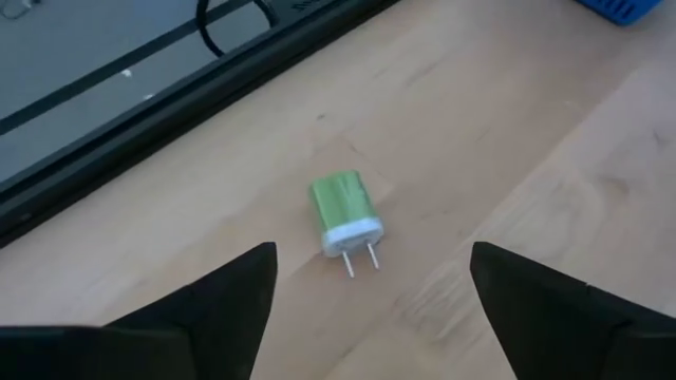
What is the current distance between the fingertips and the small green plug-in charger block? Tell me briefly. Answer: Approximately 1.9 inches.
